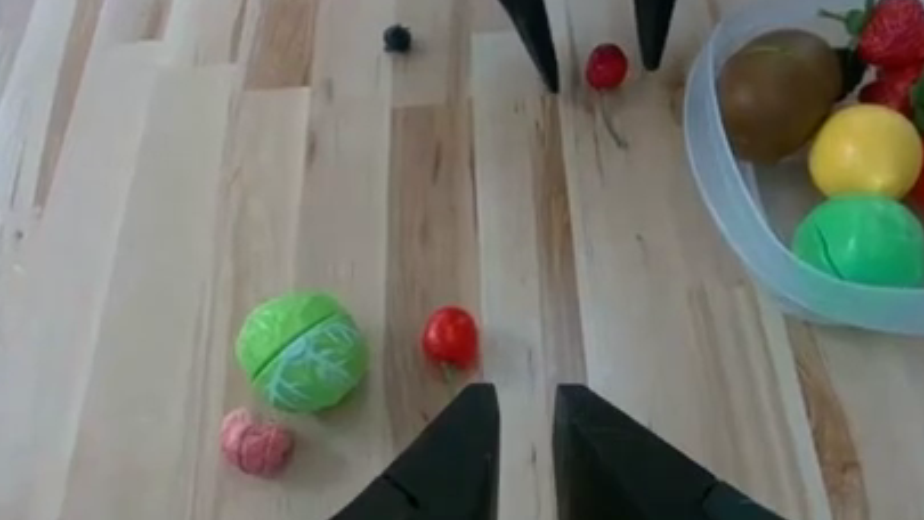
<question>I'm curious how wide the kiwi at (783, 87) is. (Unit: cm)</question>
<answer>Best guess: 5.3 centimeters.</answer>
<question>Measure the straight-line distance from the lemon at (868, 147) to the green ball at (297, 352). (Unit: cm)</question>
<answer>My estimate is 24.9 centimeters.</answer>
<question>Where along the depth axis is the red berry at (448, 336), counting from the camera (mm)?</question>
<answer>That's 301 millimeters.</answer>
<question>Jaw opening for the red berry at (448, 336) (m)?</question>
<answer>Roughly 0.023 meters.</answer>
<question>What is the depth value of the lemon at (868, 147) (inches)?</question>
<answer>It's about 12.2 inches away.</answer>
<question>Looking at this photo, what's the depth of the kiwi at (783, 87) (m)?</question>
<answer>Maybe 0.314 meters.</answer>
